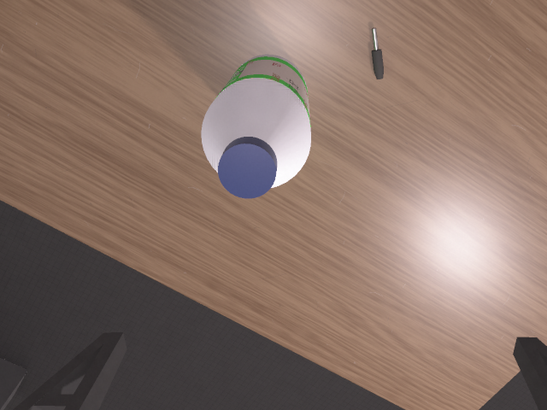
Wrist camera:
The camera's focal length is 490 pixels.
Question: Hey, which is nearer the camera, the plug at (x=377, y=56) or the bottle at (x=259, y=125)? Use a full sentence.
Answer: Between the plug at (x=377, y=56) and the bottle at (x=259, y=125), the one more in the foreground is the bottle.

Question: How much farther into the scene does the point at (x=449, y=142) lie than the point at (x=273, y=166) (centimetres)? Use a full sentence.
Answer: From the camera, the point at (x=449, y=142) is more distant than the point at (x=273, y=166) by 19 cm.

Question: Need the farther of the point at (x=256, y=114) and the point at (x=447, y=74) from the camera. Use a full sentence.
Answer: Looking at the point at (x=256, y=114) and the point at (x=447, y=74), the one further back is the point at (x=447, y=74).

Question: Checking: how far is the point at (x=60, y=199) from my camera right now (centimetres)? Use a full sentence.
Answer: The z-distance from the camera to the point at (x=60, y=199) is 49 cm.

Question: What depth would a depth sensor at the camera report for the point at (x=426, y=260) (centimetres)? Use a full sentence.
Answer: The image puts the point at (x=426, y=260) at a depth of 49 cm.

